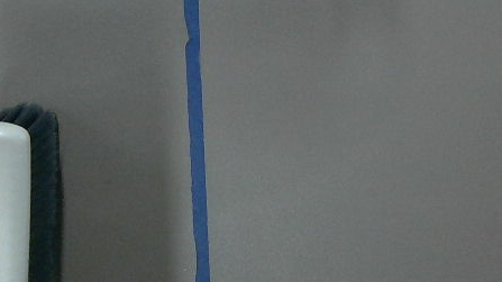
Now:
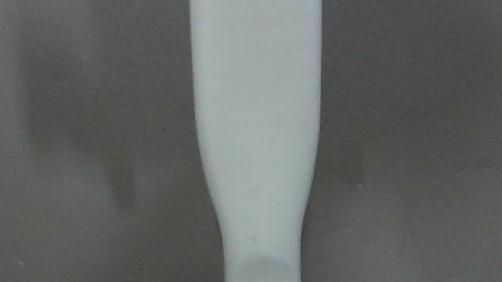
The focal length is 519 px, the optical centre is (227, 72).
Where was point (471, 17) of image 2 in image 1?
[152, 250]
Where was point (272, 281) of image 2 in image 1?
out of view
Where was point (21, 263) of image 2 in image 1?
out of view
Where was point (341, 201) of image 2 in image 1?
out of view
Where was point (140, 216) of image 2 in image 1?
out of view
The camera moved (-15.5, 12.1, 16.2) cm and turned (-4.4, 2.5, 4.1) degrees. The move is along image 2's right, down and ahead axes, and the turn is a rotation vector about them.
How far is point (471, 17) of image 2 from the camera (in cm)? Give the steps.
Same point in image 1: (152, 250)
Lens distortion: small
With the camera's turn undone = (152, 250) rotated by (4.4, -2.5, -4.1) degrees = (142, 213)
Disparity in x = 142 - 471 = -329 px
Pixels from centre = 142 - 227 = -85 px
Depth = (focal length · move right - pixels from centre · move ahead) / disparity = (519 · (-15.5) - (-85) · 16.2) / (-329) = (-8044.5 - (-1377)) / (-329) = -6667.5 / (-329) = 20.3 cm
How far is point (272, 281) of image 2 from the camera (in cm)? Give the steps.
Same point in image 1: out of view, so can't triangulate
Estimated depth ≈ 20.6 cm
